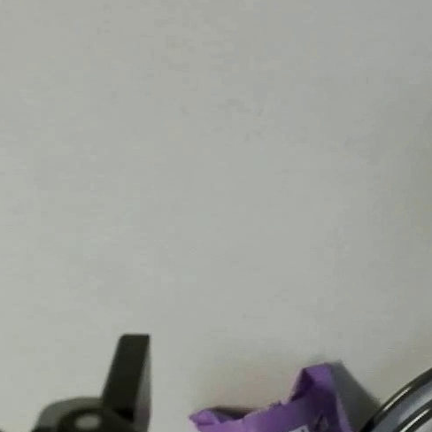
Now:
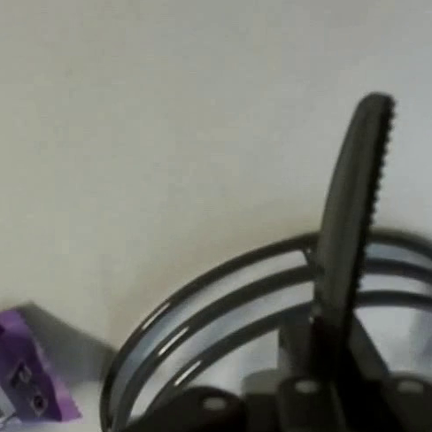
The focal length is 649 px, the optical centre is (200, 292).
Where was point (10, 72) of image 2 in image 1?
[388, 166]
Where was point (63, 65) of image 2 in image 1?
[429, 165]
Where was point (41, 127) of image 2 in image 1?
[397, 211]
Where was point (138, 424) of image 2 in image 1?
on the gripper
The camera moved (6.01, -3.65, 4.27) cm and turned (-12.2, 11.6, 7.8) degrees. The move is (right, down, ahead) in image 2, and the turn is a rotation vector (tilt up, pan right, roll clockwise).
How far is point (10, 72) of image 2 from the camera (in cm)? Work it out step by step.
Same point in image 1: (388, 166)
Lens distortion: small
Without the rotation = (388, 166) rotated by (12.2, -11.6, -7.8) degrees = (231, 5)
Disparity in x = 231 - 10 = 221 px
Pixels from centre = 231 - 200 = 31 px
Depth = (focal length * move right - pixels from centre * move ahead) / disparity = (649 * 6.01 - 31 * 4.27) / 221 = (3900.49 - 132.37) / 221 = 3768.12 / 221 = 17.1 cm
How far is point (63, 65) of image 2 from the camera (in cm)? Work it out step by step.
Same point in image 1: (429, 165)
Lens distortion: small
Without the rotation = (429, 165) rotated by (12.2, -11.6, -7.8) degrees = (271, 0)
Disparity in x = 271 - 63 = 208 px
Pixels from centre = 271 - 200 = 71 px
Depth = (focal length * move right - pixels from centre * move ahead) / disparity = (649 * 6.01 - 71 * 4.27) / 208 = (3900.49 - 303.17) / 208 = 3597.32 / 208 = 17.3 cm
